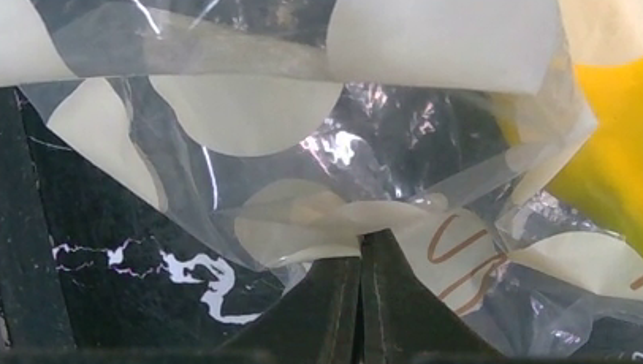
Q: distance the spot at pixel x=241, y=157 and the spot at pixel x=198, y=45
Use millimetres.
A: 23 mm
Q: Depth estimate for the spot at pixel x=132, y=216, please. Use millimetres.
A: 209 mm
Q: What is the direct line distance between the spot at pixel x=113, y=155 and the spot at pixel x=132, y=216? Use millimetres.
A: 89 mm
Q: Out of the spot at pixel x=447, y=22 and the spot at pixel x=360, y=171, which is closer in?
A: the spot at pixel x=447, y=22
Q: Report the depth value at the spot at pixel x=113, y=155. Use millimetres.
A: 123 mm
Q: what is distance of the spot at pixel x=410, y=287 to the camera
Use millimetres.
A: 105 mm
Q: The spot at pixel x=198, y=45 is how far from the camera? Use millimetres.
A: 98 mm
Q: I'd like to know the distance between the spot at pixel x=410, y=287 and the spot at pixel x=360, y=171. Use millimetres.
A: 21 mm
